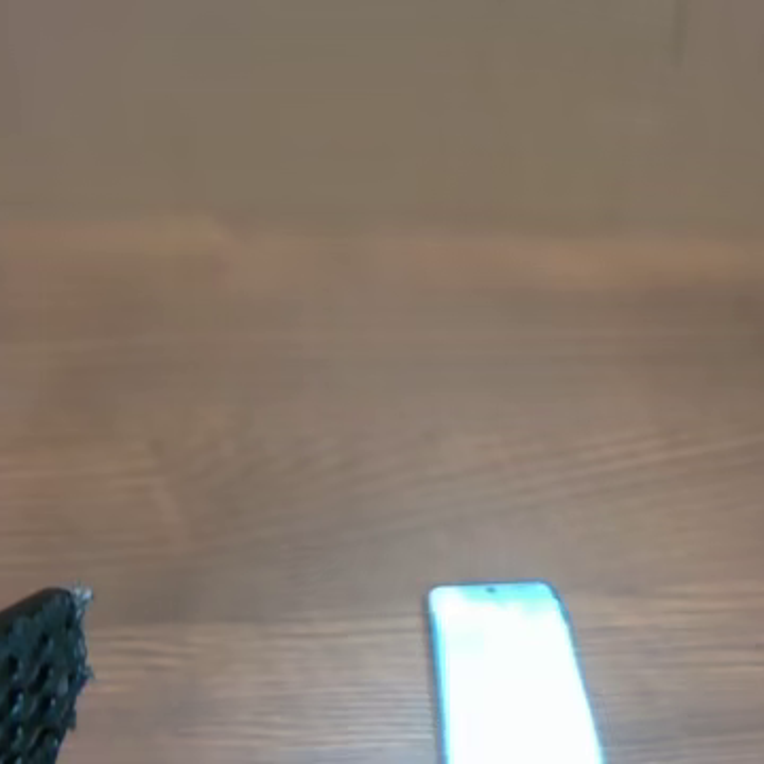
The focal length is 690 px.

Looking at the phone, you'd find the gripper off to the left in this shot.
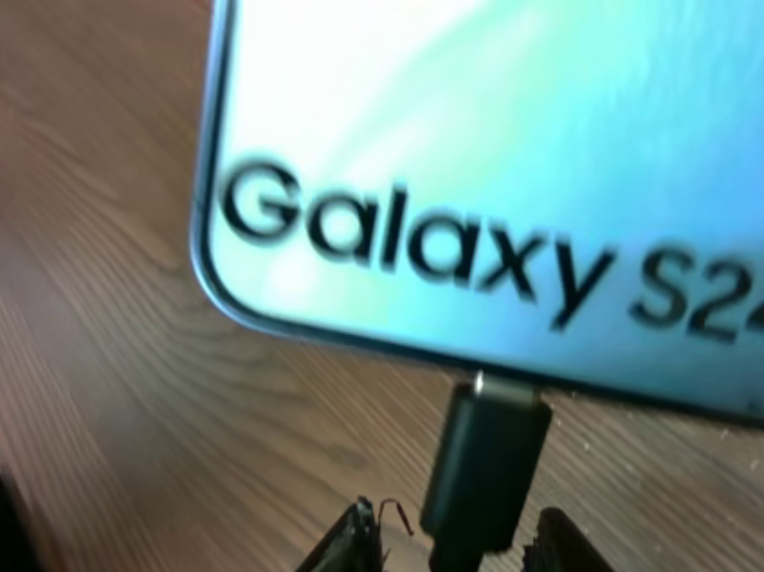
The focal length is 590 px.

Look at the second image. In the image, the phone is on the right.
